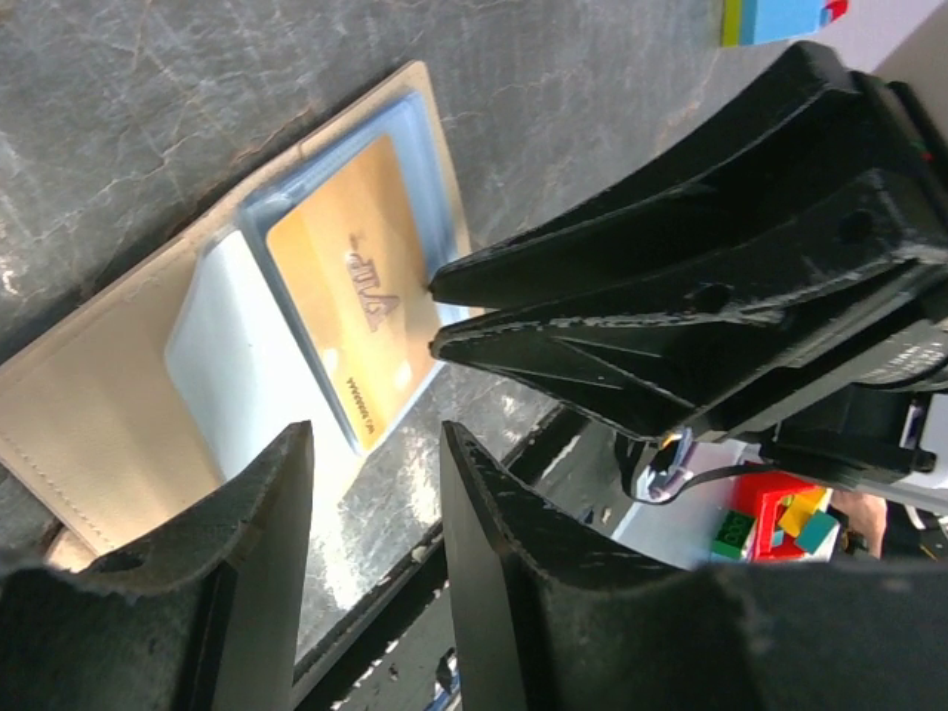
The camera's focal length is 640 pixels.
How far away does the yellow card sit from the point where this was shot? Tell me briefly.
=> It's roughly 18.2 centimetres from the lens.
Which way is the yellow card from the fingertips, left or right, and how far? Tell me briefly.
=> Around 0.9 centimetres left.
